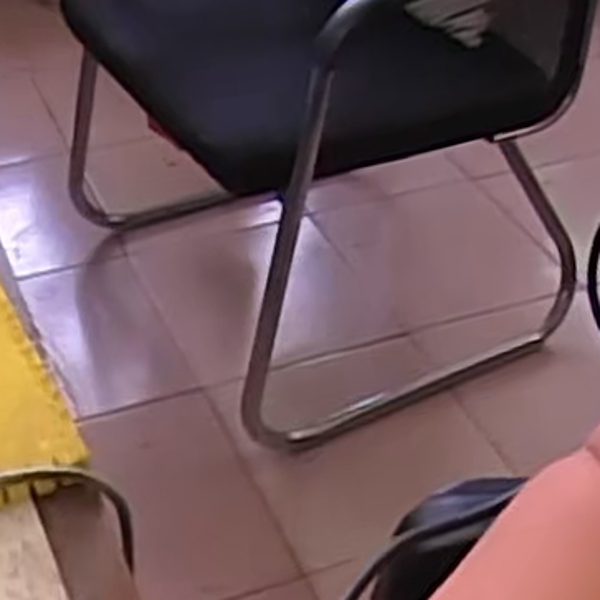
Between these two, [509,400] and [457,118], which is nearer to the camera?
[457,118]

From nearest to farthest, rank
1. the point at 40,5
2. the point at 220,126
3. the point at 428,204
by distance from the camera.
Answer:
the point at 220,126 < the point at 428,204 < the point at 40,5

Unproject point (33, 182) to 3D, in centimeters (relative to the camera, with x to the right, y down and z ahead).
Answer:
(-41.9, -18.4, 176.7)

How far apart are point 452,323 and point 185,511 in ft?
1.652

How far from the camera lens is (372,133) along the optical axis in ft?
3.974

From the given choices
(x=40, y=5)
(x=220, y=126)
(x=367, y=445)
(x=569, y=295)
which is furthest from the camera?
(x=40, y=5)

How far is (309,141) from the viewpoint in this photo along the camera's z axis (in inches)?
45.66

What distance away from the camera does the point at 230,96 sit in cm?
121.2

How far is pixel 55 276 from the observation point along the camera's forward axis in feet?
5.502

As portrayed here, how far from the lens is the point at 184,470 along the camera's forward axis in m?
1.382

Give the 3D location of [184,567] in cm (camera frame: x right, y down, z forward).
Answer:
(-12.8, 29.1, 129.1)

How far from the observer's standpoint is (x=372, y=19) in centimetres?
110.7

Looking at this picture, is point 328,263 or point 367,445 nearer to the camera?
point 367,445

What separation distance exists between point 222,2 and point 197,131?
0.239 metres

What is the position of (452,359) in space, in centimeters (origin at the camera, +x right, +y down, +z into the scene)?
(20.4, 7.8, 157.8)

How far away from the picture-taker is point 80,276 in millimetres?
1690

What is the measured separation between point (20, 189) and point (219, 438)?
1.891 feet

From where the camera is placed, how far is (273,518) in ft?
4.483

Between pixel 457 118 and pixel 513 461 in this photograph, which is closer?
pixel 457 118

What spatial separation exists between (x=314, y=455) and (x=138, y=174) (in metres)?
0.663

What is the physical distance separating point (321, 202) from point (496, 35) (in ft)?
1.564

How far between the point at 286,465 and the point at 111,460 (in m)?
0.214

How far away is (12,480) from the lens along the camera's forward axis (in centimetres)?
48.4
